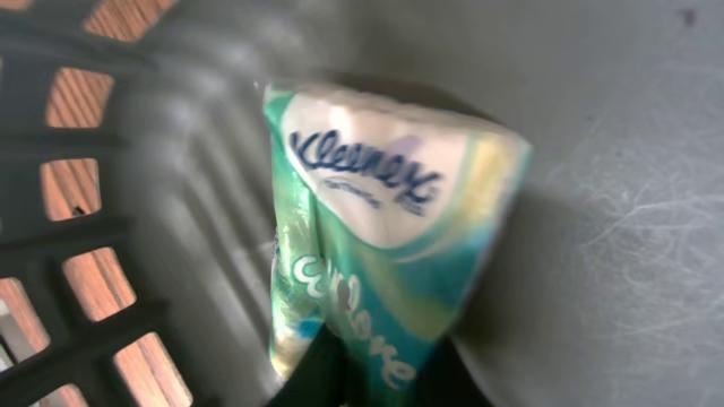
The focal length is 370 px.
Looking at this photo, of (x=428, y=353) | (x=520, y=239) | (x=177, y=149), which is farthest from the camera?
(x=177, y=149)

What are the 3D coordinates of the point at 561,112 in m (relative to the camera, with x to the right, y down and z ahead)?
(0.045, -0.021, 0.083)

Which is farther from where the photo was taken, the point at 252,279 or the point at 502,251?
the point at 252,279

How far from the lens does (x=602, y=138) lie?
0.267 feet

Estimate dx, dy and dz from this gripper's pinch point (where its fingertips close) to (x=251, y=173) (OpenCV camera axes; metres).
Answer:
(-0.033, -0.043, 0.018)

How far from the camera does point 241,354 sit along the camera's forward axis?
4.91 inches

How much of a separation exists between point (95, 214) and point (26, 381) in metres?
0.04

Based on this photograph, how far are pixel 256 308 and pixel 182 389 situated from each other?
1.25 inches

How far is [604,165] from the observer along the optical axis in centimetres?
8.2

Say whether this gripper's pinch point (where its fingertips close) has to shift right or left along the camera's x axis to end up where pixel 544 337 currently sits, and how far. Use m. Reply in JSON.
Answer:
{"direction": "right", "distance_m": 0.048}

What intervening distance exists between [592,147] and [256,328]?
0.11 metres

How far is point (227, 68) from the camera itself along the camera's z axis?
0.340ft

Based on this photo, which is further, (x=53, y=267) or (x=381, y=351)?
(x=53, y=267)

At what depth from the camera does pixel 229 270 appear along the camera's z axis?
12.2 centimetres

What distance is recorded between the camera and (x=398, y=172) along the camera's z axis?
0.07m

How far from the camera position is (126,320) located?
107mm

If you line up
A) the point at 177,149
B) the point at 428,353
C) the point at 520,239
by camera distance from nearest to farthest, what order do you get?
the point at 428,353
the point at 520,239
the point at 177,149

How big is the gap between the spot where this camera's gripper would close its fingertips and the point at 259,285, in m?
0.04

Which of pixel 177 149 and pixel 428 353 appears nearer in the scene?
pixel 428 353

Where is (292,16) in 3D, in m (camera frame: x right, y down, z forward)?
(-0.019, -0.049, 0.096)

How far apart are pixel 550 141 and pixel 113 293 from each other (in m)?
0.13

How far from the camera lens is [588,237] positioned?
8.7 cm

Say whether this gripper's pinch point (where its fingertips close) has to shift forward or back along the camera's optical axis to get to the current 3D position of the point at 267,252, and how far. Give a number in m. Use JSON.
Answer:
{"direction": "forward", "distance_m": 0.021}

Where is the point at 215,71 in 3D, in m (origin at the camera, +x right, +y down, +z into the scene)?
(-0.042, -0.038, 0.104)

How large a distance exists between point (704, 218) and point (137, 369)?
5.81 inches

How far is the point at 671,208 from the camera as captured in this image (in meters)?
0.08

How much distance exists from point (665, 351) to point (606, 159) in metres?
0.05
